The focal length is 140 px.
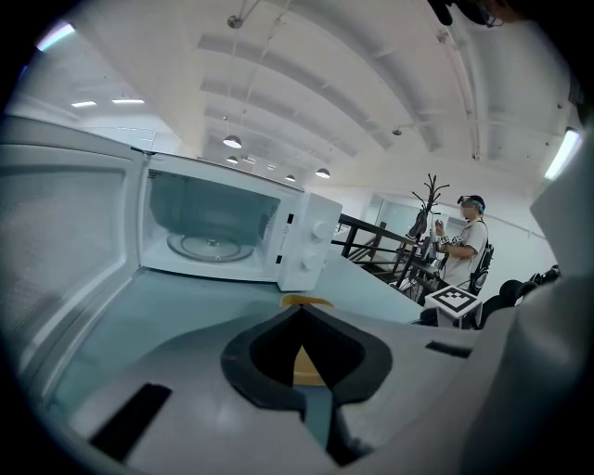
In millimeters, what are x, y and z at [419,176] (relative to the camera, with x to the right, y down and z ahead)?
(3493, -1723, 3115)

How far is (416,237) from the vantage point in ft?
3.891

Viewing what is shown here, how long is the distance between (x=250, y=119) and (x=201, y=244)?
523.9 centimetres

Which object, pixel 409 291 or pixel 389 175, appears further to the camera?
pixel 389 175

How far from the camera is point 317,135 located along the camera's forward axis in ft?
13.512

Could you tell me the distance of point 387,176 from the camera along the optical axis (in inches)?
153.24

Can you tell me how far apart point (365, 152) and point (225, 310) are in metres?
5.821

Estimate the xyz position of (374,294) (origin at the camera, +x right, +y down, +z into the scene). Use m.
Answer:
(0.288, 0.223, 0.474)

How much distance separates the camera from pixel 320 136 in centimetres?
414.5

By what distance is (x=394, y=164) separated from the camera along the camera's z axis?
11.942 feet

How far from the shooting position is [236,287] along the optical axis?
1.012ft

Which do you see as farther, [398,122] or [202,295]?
[398,122]

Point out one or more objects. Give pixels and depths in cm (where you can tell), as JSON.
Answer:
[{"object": "person", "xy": [469, 242]}, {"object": "bare turntable", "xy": [212, 246], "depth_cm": 36.5}]

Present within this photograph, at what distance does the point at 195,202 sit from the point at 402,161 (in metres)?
5.163

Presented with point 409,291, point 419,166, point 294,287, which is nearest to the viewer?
point 294,287

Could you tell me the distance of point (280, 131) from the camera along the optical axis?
165.17 inches

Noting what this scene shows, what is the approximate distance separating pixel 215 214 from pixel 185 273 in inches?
10.55

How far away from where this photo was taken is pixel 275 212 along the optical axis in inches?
12.73
